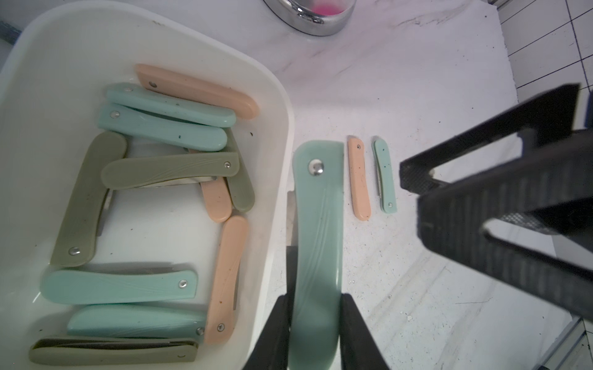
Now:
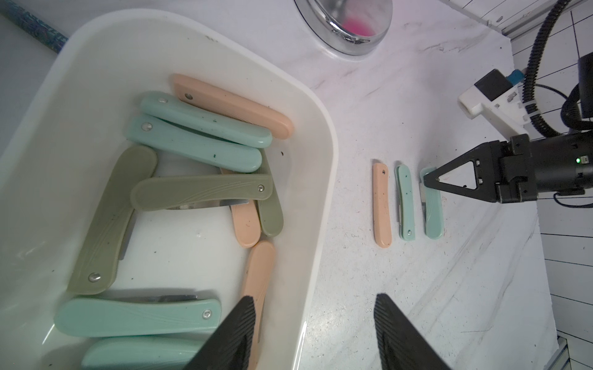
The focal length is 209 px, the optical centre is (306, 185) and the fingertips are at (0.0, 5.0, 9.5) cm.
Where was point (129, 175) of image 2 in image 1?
[101, 160]
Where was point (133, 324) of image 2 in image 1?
[114, 293]
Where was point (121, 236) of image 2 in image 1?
[97, 214]
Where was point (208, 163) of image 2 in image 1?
[176, 145]
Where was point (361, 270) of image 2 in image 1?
[341, 243]
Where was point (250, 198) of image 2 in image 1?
[218, 174]
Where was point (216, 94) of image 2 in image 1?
[177, 79]
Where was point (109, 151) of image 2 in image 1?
[83, 140]
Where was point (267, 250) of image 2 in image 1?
[239, 224]
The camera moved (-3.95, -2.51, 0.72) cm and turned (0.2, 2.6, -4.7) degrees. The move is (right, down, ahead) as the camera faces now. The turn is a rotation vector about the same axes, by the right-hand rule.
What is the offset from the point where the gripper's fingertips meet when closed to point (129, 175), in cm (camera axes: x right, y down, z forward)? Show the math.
In image 1: (101, 160)
Lens distortion: small
With the camera's turn undone = (101, 160) rotated by (-0.2, -2.6, 4.7) degrees = (85, 142)
Disparity in x = 85 - 129 = -44 px
Pixels from centre = 85 - 306 = -221 px
Depth = (focal length · move right - pixels from centre · move ahead) / disparity = (209 · (-3.95) - (-221) · 0.72) / (-44) = (-825.55 - (-159.12)) / (-44) = -666.43 / (-44) = 15.1 cm
Right of the camera = (x - centre x) · depth / focal length = (129 - 306) · 15.1 / 209 = -12.8 cm
Down from the camera = (y - centre y) · depth / focal length = (175 - 185) · 15.1 / 209 = -0.7 cm
Offset = (right, down, depth) - fingertips = (-12.8, -0.7, 15.1) - (0.0, 5.0, 9.5) = (-12.8, -5.7, 5.6) cm
Between the fingers? no
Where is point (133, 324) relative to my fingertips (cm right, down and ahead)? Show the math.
In image 1: (114, 293)
Lens distortion: small
With the camera's turn undone = (114, 293) rotated by (-0.2, -2.6, 4.7) degrees = (87, 282)
Disparity in x = 87 - 133 = -46 px
Pixels from centre = 87 - 306 = -219 px
Depth = (focal length · move right - pixels from centre · move ahead) / disparity = (209 · (-3.95) - (-219) · 0.72) / (-46) = (-825.55 - (-157.68)) / (-46) = -667.87 / (-46) = 14.5 cm
Right of the camera ≈ -12.1 cm
Down from the camera ≈ 9.1 cm
Offset = (right, down, depth) - fingertips = (-12.1, 9.1, 14.5) - (0.0, 5.0, 9.5) = (-12.1, 4.1, 5.0) cm
Between the fingers? no
